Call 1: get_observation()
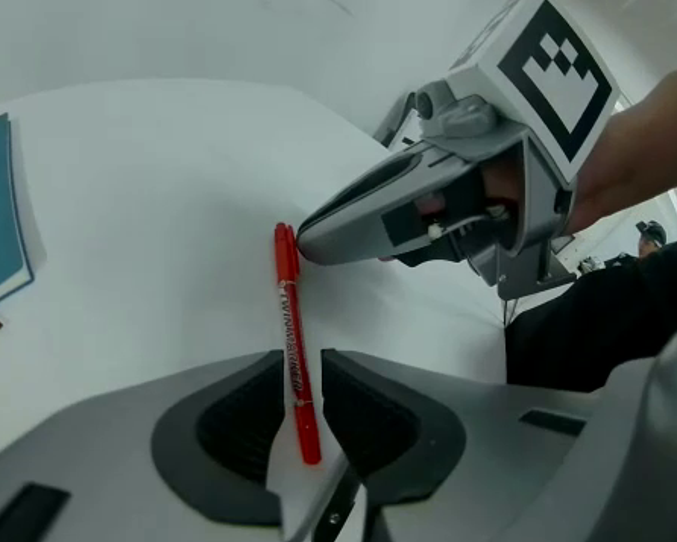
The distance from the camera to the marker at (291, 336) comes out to 4.8 inches.
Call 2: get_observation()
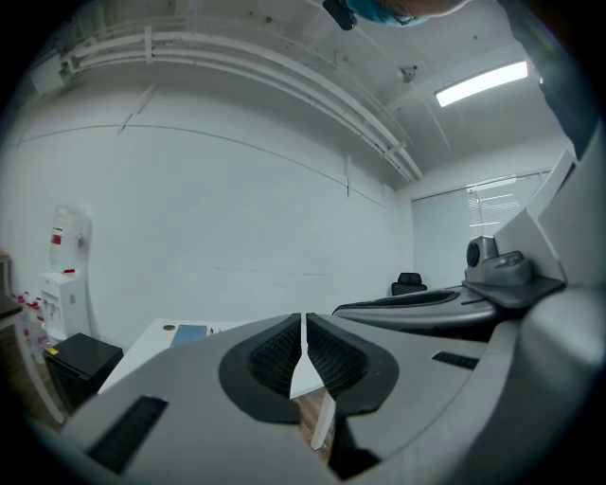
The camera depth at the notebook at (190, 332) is 20.8 inches.
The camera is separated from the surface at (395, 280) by 83.6 inches.
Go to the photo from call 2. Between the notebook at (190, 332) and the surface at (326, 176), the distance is 68.8 inches.
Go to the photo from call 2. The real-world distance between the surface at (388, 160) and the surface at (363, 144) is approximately 23.7 inches.
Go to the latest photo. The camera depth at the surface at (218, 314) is 35.5 inches.
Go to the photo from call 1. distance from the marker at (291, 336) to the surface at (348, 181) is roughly 8.5 inches
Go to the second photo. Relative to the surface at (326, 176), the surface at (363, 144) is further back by 20.4 inches.
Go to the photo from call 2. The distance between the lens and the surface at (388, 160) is 68.1 inches.
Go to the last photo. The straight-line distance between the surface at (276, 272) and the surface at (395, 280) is 81.1 inches.
